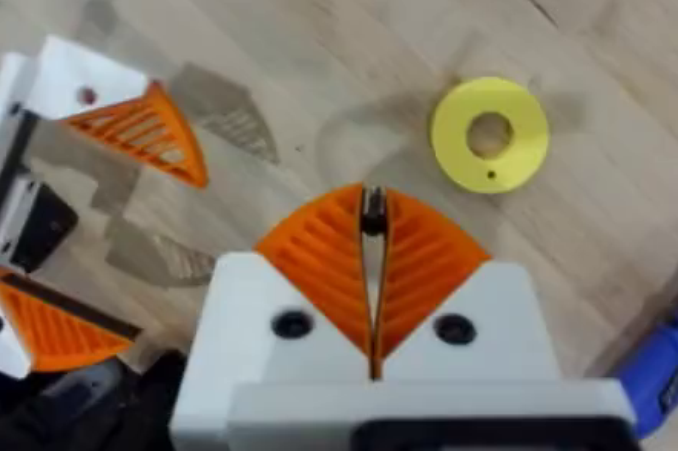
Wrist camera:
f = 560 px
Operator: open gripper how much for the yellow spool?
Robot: 8.9 centimeters
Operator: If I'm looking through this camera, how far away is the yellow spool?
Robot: 42.6 centimeters
